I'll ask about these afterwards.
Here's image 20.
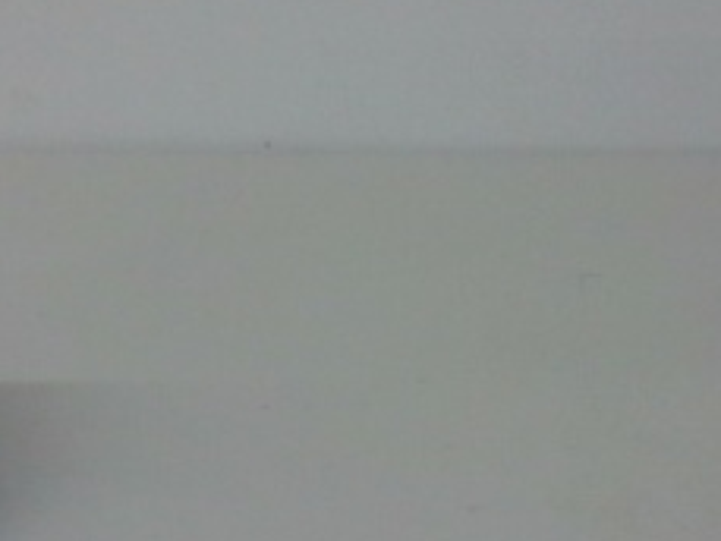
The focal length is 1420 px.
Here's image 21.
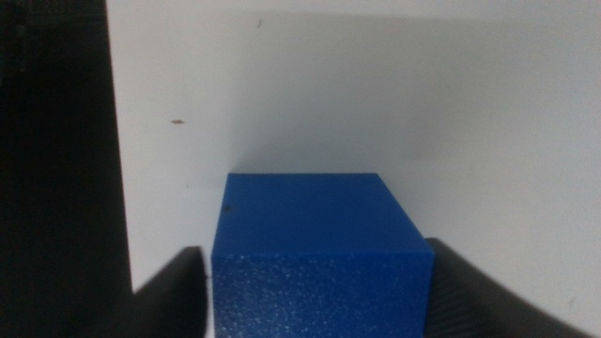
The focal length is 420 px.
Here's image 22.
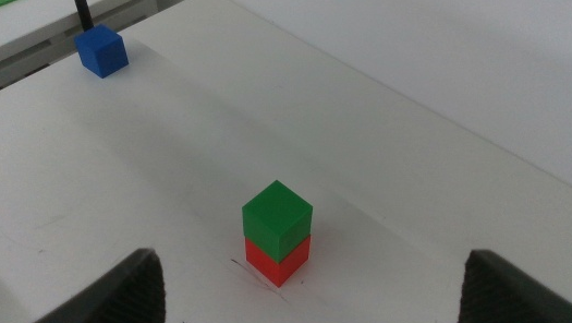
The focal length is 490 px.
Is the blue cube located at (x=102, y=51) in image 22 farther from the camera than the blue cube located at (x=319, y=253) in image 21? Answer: yes
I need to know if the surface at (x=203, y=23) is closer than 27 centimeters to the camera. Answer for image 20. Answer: no
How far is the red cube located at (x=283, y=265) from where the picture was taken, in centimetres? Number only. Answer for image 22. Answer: 51.4
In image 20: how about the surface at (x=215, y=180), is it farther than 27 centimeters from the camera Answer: yes
